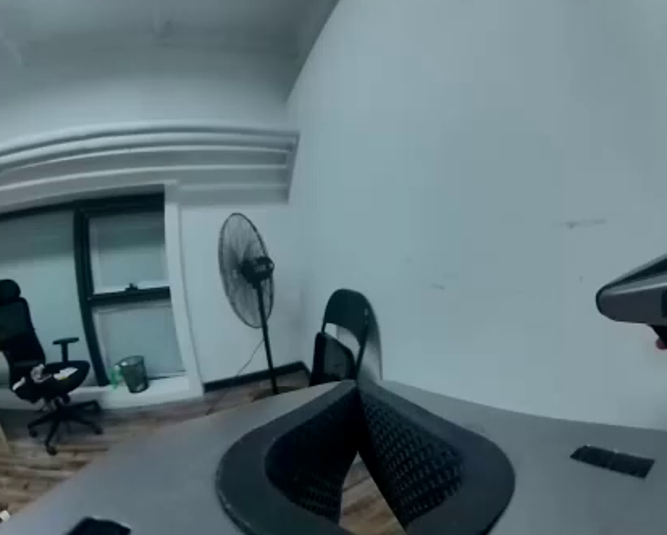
[request] From the camera, how far is pixel <152, 311>?
[reply] 196 centimeters
[request] Of the two, pixel <503, 107> and pixel <301, 346>, which is closest to the camera?
[reply] pixel <503, 107>
[request] Give the depth of pixel <480, 70> relative to the camera.
[reply] 44 centimeters
